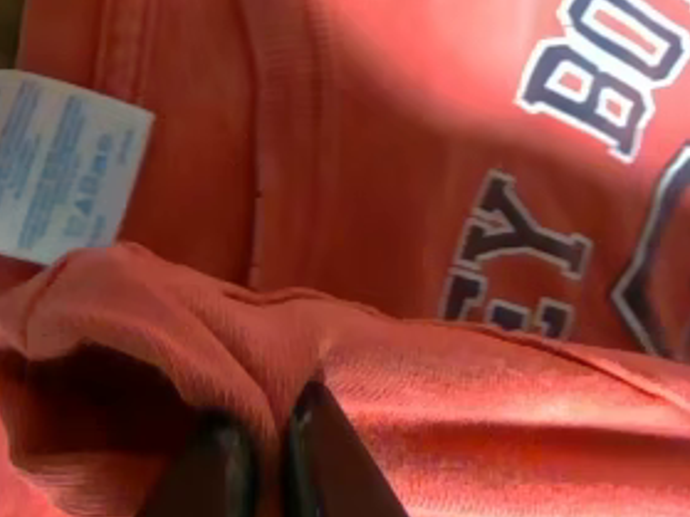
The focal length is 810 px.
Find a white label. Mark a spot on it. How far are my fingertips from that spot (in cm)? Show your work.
Where the fingertips would meet: pixel (263, 424), depth ≈ 9.5 cm
White label: pixel (30, 176), depth ≈ 14.8 cm
Forward = object depth − fingertip depth = 14.8 − 9.5 = 5.3 cm
Right of the fingertips ≈ -4.3 cm
Down from the fingertips ≈ -2.7 cm
Total distance = √(forward² + right² + down²) = √(5.3² + (-4.3)² + (-2.7)²) = 7.3 cm
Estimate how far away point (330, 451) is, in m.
0.07
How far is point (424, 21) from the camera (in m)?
0.18
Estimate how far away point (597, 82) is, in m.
0.21
